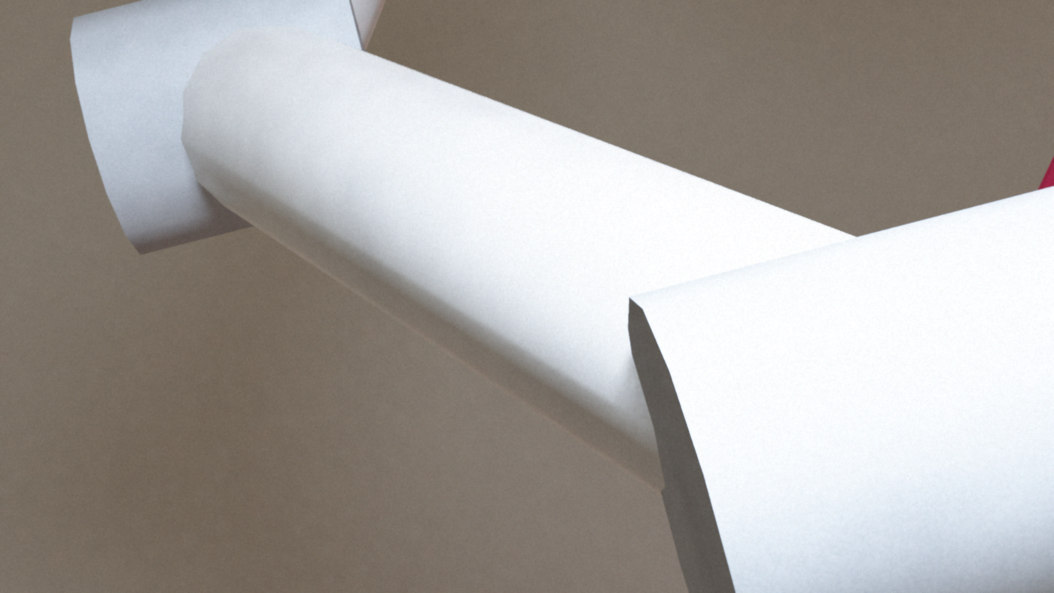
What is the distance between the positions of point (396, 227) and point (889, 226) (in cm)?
125.3

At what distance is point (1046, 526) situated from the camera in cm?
25.7

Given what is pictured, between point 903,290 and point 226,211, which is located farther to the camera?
point 226,211

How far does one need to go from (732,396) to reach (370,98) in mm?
214

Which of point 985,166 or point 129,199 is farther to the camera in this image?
point 985,166

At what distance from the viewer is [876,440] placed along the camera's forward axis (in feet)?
0.842

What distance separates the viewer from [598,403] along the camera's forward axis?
1.099 feet

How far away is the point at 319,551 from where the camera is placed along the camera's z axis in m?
1.485

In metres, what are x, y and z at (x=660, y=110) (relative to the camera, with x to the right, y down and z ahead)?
(0.135, -0.188, 1.702)

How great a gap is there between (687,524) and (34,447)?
1365 mm

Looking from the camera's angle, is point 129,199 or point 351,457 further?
point 351,457

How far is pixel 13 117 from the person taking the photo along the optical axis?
1.785m

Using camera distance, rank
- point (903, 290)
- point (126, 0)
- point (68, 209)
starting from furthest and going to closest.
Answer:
point (126, 0)
point (68, 209)
point (903, 290)

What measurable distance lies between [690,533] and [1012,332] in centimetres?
6.9

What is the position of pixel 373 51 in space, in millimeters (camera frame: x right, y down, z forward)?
(-162, -260, 1782)

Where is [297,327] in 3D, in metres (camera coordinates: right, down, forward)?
(-0.220, 0.030, 1.610)

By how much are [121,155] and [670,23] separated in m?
1.277

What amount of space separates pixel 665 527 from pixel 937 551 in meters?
1.220

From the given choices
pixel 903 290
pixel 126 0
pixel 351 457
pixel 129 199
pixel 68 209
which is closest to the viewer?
pixel 903 290

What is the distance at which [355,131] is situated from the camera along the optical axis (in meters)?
0.440

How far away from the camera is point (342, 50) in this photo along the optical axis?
0.501 meters

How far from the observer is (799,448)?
0.256 m

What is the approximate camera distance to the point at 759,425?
25.9 centimetres
